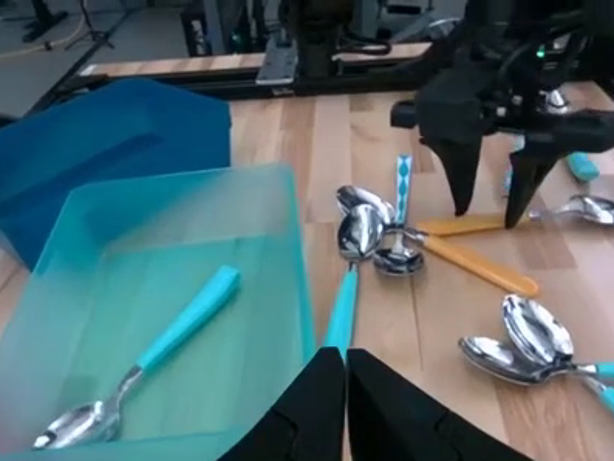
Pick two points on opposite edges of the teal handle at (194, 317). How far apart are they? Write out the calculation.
Real size ≈ 10.5 cm
Edges: (146, 370), (236, 271)
Size in the image = √((236 - 146)² + (370 - 271)²) = 134 px
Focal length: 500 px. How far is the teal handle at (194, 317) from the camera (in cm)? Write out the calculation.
Depth = focal length · real size / size in the image = 500 · 10.5 / 134 = 39.2 cm
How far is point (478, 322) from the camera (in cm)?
36.0
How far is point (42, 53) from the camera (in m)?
3.601
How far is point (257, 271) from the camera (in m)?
0.419
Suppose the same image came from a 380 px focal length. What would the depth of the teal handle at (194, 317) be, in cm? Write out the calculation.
Depth = focal length · real size / size in the image = 380 · 10.5 / 134 = 29.8 cm
